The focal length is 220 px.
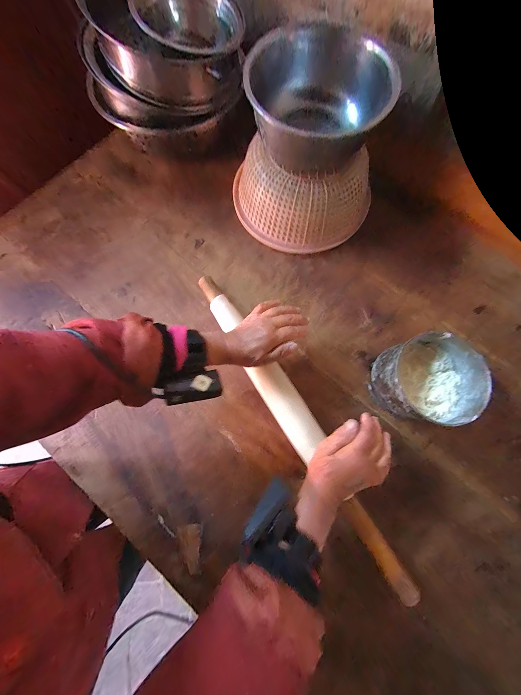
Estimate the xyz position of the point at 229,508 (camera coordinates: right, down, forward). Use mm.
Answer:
(-50, 263, 364)

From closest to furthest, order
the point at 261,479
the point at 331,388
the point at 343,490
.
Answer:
the point at 343,490 → the point at 261,479 → the point at 331,388

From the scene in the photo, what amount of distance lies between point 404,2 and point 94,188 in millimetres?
677

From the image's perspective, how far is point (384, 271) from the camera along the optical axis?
478mm

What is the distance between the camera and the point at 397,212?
0.52 meters

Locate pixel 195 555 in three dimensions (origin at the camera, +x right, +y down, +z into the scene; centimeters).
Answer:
(-10.3, 32.9, 35.3)

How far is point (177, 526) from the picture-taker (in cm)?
36.7

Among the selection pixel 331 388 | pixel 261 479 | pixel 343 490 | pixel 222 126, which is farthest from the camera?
pixel 222 126

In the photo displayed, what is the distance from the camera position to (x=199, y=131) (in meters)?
0.45

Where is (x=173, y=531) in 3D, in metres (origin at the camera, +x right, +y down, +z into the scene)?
(-0.142, 0.301, 0.365)

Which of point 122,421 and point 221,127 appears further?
point 221,127

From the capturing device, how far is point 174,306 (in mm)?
458

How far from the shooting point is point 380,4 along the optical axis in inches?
14.67

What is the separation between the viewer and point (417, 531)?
37.0 cm

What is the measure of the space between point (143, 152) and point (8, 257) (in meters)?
0.38

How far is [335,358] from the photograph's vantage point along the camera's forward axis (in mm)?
429

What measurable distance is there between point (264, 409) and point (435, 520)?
339 millimetres

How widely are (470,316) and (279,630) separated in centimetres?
56.9

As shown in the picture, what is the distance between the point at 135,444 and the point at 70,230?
50.1 centimetres

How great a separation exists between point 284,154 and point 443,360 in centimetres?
43.6

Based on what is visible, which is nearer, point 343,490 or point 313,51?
point 343,490

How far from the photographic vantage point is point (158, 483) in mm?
380

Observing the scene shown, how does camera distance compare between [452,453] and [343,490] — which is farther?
[452,453]
